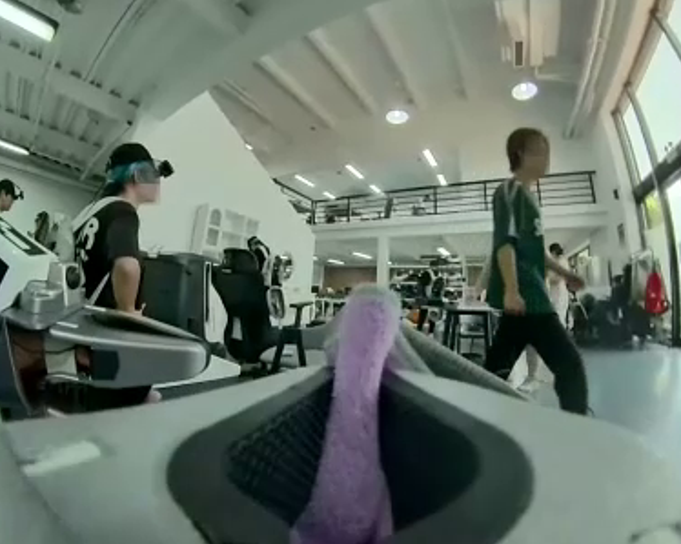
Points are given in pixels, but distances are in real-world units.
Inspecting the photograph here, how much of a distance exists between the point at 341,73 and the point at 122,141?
5.130m

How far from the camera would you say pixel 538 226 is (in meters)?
1.127

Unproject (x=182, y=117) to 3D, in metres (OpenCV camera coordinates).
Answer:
(-2.136, -1.982, 3.035)

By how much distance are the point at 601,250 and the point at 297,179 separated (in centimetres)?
850.0

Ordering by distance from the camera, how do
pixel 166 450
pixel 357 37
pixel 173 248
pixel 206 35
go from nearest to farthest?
pixel 166 450 < pixel 206 35 < pixel 173 248 < pixel 357 37

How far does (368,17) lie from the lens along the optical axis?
3.832 meters

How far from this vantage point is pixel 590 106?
144.87 inches

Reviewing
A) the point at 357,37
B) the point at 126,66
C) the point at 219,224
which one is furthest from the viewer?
the point at 357,37

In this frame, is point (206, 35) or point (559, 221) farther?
point (559, 221)

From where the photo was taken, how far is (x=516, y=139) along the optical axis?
1266 millimetres

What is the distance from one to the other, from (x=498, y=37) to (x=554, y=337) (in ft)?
18.745

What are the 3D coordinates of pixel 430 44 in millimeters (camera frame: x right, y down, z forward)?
(1882, -4784, 4437)

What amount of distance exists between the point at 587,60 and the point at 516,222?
5151 mm

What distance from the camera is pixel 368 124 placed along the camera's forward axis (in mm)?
7252

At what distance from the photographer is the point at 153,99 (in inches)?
80.56

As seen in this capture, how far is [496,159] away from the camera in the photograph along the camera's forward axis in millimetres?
5723

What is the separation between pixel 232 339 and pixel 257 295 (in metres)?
0.427

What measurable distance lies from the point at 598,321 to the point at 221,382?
5570 mm

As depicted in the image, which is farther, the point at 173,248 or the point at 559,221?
the point at 559,221

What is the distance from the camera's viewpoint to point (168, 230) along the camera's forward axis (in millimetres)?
3165

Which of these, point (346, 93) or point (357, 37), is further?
point (346, 93)

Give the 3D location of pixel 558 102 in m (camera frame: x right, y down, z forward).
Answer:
(5.140, -3.853, 4.581)

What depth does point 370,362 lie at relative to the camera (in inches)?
3.64
